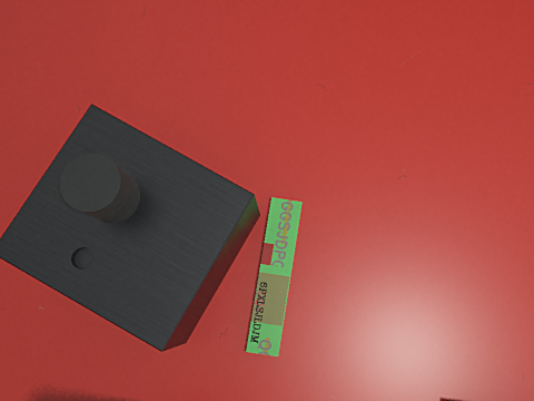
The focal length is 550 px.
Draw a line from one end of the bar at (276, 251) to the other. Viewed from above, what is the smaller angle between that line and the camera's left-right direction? 81 degrees
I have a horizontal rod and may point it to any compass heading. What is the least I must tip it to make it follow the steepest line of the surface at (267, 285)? 0 degrees
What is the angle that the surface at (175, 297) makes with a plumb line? 90 degrees
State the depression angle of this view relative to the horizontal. 79 degrees
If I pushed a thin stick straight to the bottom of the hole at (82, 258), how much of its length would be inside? 0.003 m
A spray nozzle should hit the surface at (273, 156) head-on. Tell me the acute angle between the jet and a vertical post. 0 degrees
